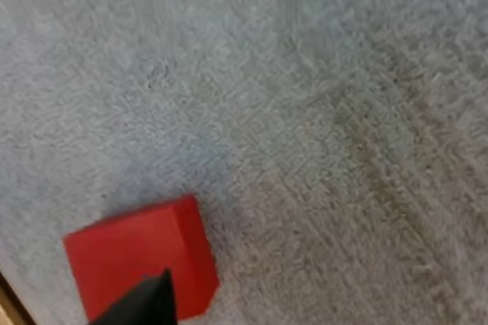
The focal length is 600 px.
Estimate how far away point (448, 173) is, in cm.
24.7
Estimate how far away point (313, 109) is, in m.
0.24
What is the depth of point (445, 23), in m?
0.24
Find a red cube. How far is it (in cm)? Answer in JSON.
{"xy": [142, 258], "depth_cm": 20.4}
